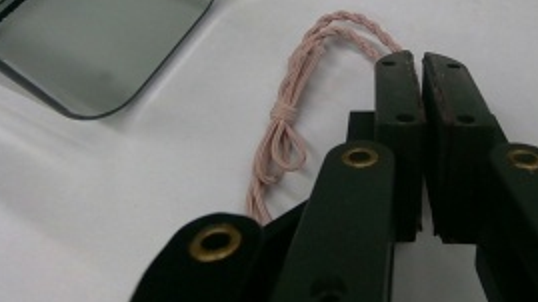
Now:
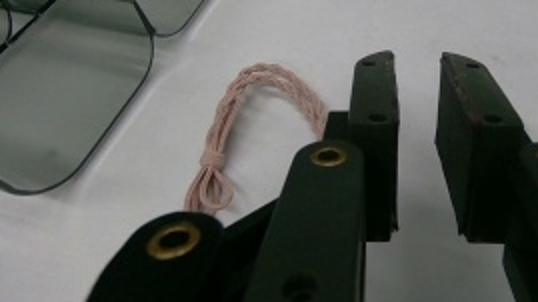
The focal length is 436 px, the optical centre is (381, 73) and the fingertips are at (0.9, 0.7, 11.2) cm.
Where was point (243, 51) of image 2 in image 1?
out of view
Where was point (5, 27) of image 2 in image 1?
out of view
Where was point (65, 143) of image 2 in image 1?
[121, 67]
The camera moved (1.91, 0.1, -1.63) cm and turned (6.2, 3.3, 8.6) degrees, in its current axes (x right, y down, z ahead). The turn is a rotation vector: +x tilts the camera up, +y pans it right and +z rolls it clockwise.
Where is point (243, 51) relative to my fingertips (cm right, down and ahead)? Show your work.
Same point in image 1: out of view, so can't triangulate
Depth by eye ≈ 15.7 cm
Right of the camera = (x - centre x) * depth / focal length = (243 - 381) * 15.7 / 436 = -5.0 cm
Down from the camera = (y - centre y) * depth / focal length = (51 - 73) * 15.7 / 436 = -0.8 cm
Offset = (right, down, depth) - fingertips = (-5.0, -0.8, 15.7) - (0.9, 0.7, 11.2) = (-5.9, -1.5, 4.5) cm
Between the fingers? no
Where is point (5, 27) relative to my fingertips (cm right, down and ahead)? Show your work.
Same point in image 1: out of view, so can't triangulate
Depth by eye ≈ 16.8 cm
Right of the camera ≈ -14.7 cm
Down from the camera ≈ -1.8 cm
Offset = (right, down, depth) - fingertips = (-14.7, -1.8, 16.8) - (0.9, 0.7, 11.2) = (-15.6, -2.5, 5.6) cm
Between the fingers? no
